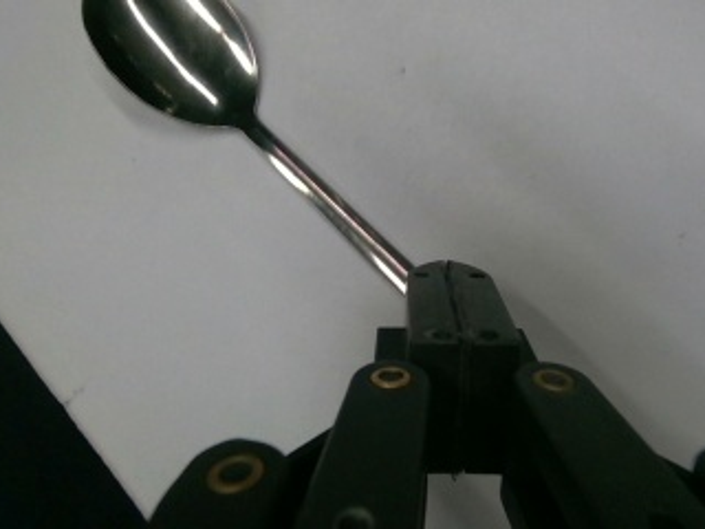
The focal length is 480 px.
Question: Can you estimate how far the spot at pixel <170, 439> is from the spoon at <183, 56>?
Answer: 9.4 cm

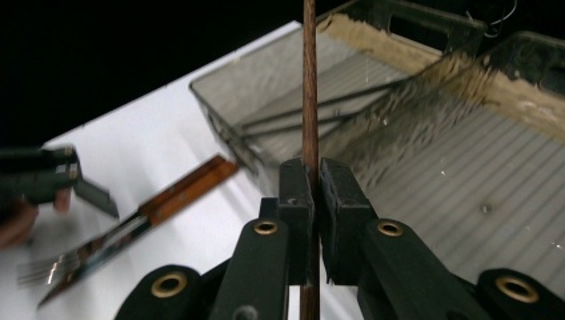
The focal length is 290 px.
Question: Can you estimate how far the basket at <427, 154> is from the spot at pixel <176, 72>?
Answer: 60.8 cm

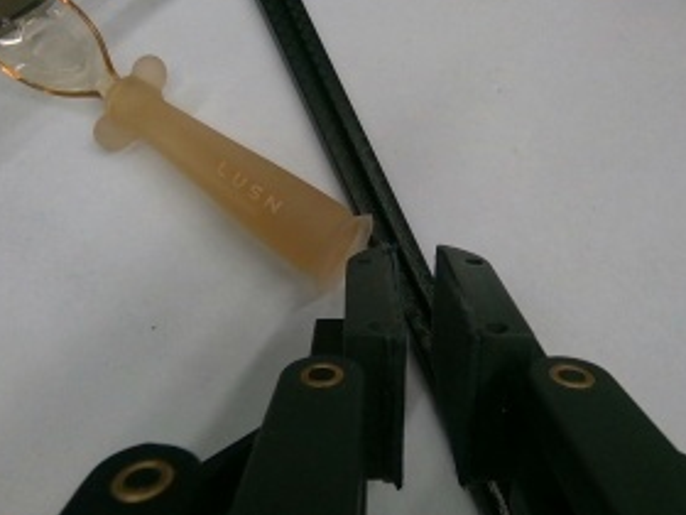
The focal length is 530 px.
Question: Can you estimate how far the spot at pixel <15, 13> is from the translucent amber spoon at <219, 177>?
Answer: 9.5 cm

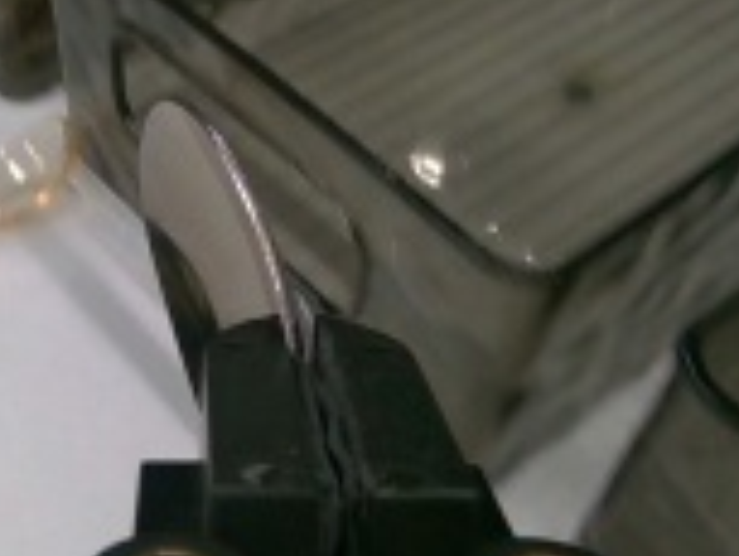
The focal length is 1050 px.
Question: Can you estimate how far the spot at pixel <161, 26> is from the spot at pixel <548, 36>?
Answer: 15.8 cm

